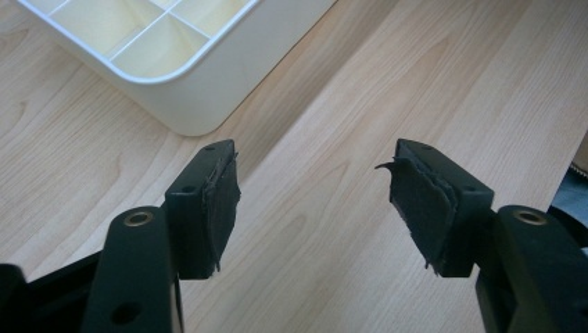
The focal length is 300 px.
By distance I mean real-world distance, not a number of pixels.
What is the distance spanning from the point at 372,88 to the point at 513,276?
0.194m

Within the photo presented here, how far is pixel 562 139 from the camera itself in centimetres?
21.8

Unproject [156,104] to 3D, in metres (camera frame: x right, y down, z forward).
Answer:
(-0.080, -0.036, 0.174)

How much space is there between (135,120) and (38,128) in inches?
2.89

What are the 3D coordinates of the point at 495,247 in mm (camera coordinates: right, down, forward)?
(47, 19, 70)

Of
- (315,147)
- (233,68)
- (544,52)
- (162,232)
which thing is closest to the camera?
(162,232)

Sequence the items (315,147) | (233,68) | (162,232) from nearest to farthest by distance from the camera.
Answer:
(162,232)
(233,68)
(315,147)

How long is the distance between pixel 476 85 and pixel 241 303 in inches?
9.19

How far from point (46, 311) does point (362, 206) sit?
6.71 inches

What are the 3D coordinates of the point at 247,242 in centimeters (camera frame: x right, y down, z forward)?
(-3.0, 4.9, 19.4)

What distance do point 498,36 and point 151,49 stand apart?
275 millimetres

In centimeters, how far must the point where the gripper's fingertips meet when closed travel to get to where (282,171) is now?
10.4

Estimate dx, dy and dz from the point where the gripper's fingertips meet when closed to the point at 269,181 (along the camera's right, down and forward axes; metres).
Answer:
(-0.022, 0.015, 0.101)

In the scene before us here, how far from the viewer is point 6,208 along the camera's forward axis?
204 millimetres

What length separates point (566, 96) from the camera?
0.755ft

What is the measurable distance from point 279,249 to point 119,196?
0.379ft

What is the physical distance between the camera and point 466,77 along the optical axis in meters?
0.237

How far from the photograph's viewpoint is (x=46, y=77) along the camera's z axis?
24.2cm

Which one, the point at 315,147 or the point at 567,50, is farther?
the point at 567,50

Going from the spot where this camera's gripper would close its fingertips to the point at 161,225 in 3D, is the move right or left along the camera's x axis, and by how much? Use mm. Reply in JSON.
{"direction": "left", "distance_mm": 36}

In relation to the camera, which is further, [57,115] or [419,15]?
[419,15]

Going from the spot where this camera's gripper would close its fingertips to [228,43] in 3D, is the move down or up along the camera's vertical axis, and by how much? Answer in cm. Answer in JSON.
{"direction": "up", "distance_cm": 6.4}

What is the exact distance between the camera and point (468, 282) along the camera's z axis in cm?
18.4

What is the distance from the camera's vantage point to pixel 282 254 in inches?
7.52

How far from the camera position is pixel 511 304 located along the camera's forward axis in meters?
0.063

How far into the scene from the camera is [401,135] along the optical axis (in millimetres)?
220

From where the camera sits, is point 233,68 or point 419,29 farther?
point 419,29
